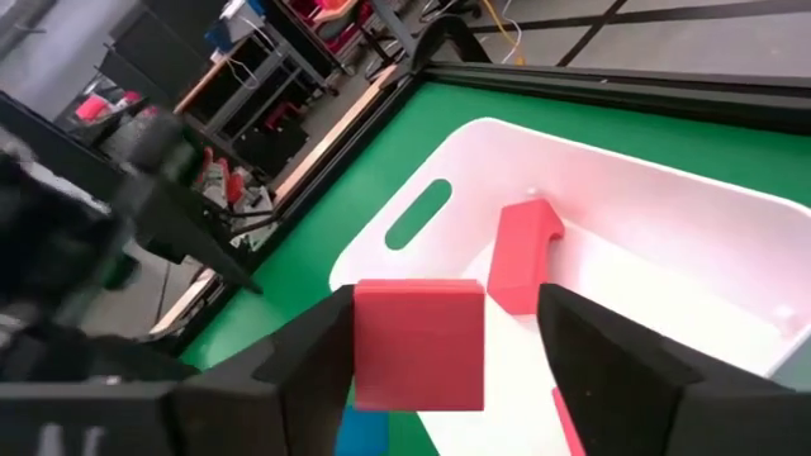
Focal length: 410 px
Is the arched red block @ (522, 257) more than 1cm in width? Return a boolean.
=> True
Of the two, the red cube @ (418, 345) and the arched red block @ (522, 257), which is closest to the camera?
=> The red cube
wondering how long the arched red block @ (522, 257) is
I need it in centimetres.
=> 6.6cm
